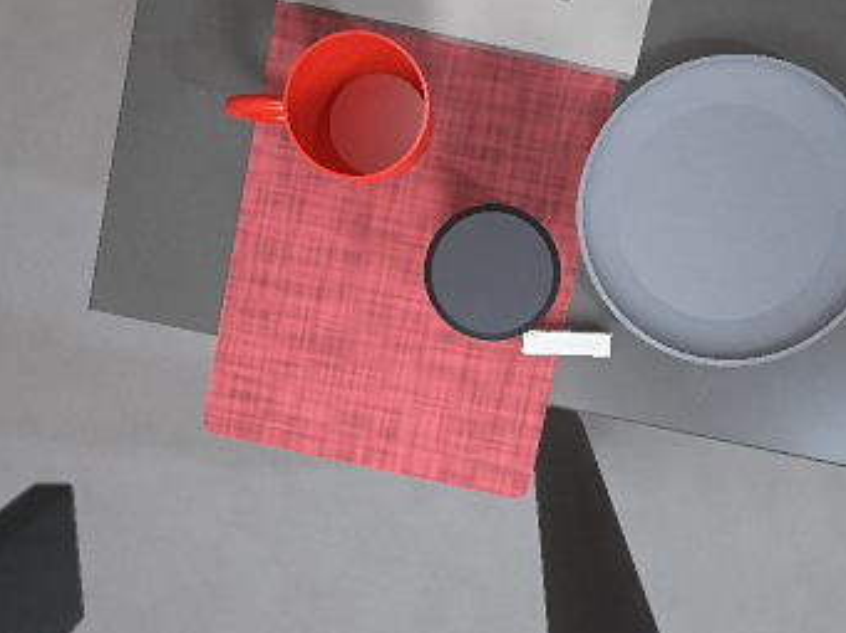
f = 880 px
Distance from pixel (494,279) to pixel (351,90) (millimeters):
184
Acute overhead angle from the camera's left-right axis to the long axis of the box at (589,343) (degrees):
1
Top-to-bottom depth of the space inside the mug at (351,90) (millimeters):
80
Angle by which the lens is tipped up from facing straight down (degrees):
8
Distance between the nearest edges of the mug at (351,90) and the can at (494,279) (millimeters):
40
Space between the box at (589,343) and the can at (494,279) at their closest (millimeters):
9
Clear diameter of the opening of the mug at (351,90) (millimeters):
72
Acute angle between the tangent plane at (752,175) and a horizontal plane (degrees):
0
